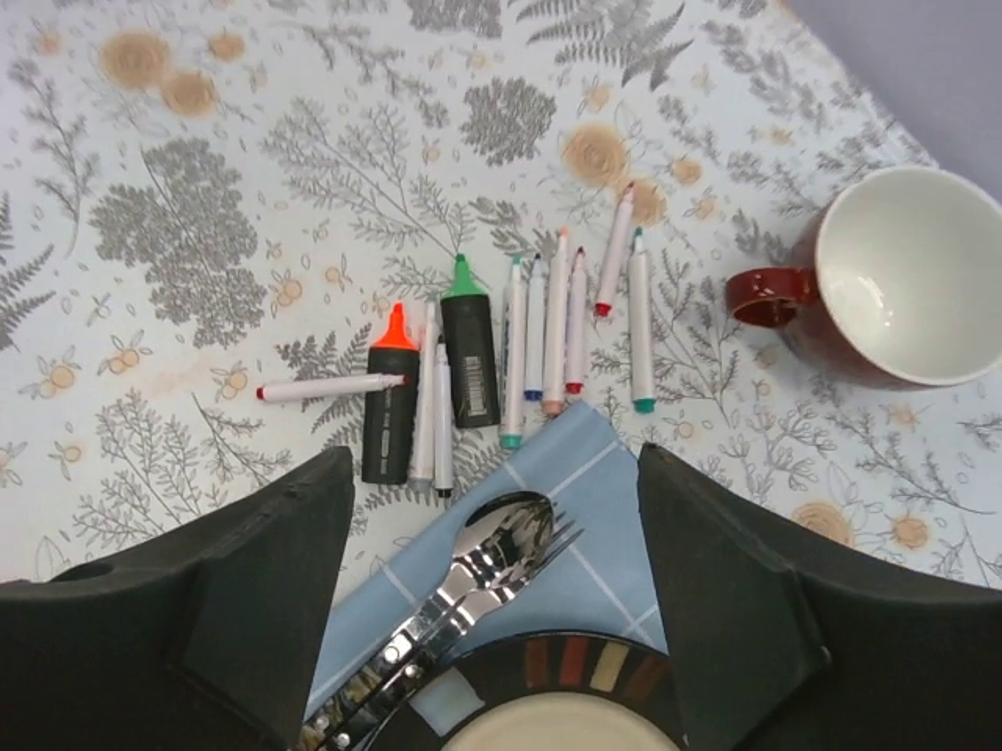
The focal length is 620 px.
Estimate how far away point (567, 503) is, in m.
0.330
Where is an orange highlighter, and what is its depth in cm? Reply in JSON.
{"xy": [387, 429], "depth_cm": 32.6}
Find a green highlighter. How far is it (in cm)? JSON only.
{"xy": [467, 327], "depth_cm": 33.8}
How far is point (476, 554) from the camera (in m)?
0.316
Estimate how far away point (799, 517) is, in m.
0.348
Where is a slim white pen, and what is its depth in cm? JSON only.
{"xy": [623, 215], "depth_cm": 36.7}
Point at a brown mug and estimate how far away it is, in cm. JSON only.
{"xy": [885, 298], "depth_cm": 34.8}
